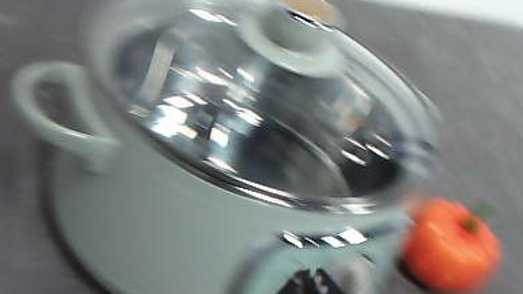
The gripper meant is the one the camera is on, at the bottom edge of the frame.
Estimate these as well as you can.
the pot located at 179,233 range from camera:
0.338 m
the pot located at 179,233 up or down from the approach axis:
down
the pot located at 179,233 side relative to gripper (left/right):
left
